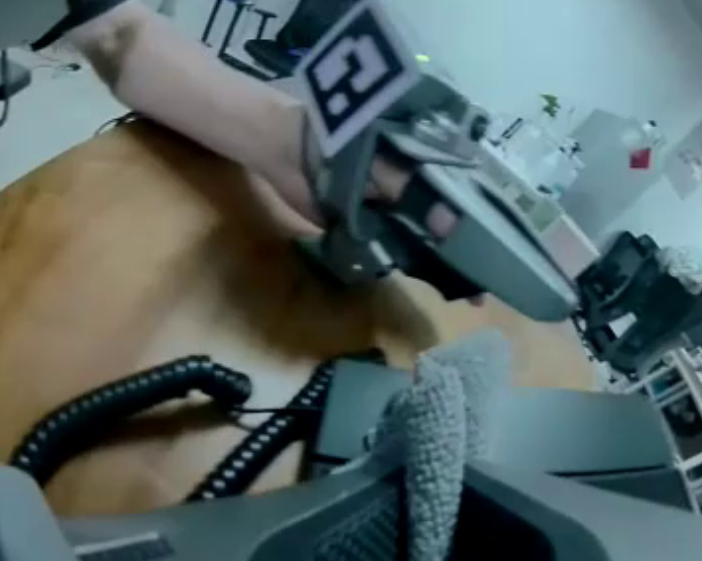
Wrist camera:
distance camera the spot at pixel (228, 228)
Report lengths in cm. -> 20.0 centimetres
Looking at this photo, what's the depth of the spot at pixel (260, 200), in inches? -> 9.2 inches
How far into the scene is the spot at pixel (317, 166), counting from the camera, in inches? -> 6.2 inches
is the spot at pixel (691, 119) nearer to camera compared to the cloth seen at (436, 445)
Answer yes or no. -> No
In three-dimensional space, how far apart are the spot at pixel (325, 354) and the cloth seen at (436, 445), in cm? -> 9.8 centimetres
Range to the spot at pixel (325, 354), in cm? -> 16.7 centimetres
